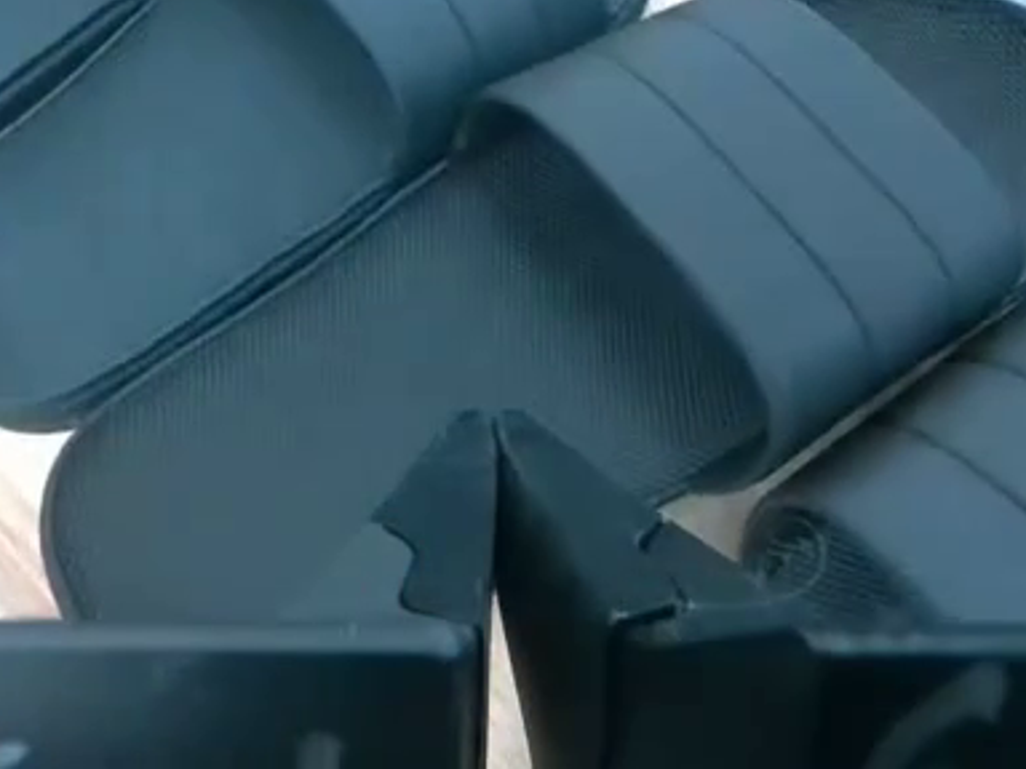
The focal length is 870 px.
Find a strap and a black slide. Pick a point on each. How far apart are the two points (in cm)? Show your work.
Strap: at (816, 204), depth ≈ 16.6 cm
Black slide: at (762, 193), depth ≈ 16.5 cm
Offset in the image plane ≈ 1.1 cm
Depth offset = 16.6 − 16.5 = 0.1 cm
Distance = √(offset in the image plane² + depth offset²) = √(1.1² + 0.1²) = 1.1 cm
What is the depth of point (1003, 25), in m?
0.205
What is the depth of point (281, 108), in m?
0.207
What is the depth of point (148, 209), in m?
0.202
